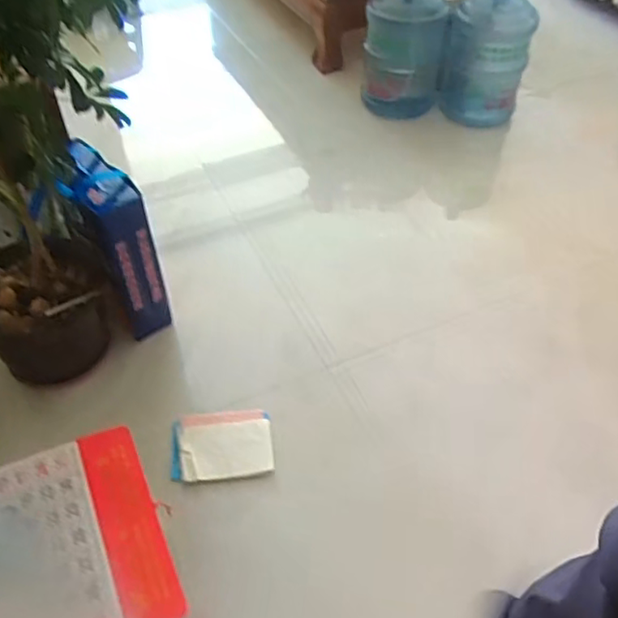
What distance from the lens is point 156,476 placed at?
1450 mm

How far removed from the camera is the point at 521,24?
6.702ft

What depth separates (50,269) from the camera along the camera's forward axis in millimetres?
1440

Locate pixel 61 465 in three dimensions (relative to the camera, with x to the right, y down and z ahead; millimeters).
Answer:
(-416, 262, 1081)

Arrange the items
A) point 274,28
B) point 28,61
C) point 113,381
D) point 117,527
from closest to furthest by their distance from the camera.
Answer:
point 117,527 → point 28,61 → point 113,381 → point 274,28

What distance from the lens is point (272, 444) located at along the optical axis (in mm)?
1367

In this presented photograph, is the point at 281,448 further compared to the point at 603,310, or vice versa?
the point at 603,310

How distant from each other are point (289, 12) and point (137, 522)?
7.405 feet

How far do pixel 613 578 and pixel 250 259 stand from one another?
59.35 inches

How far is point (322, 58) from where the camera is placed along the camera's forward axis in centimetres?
262.2

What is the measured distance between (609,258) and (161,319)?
47.37 inches

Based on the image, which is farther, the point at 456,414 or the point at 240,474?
the point at 456,414

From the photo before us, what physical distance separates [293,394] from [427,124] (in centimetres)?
120.4

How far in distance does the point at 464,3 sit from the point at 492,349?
1141 mm

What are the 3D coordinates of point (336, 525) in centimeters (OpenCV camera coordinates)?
(5.5, 43.9, 130.3)

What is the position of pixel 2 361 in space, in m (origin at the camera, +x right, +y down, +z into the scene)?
(-0.658, 0.112, 1.384)

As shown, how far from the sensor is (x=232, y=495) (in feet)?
4.25

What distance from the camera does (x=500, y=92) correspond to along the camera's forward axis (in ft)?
7.10

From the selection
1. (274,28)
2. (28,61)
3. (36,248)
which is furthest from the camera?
(274,28)

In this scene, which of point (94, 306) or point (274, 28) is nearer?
point (94, 306)

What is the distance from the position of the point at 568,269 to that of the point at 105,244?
3.848 ft

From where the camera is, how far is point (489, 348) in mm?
1596

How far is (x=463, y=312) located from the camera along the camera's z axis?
5.318 ft
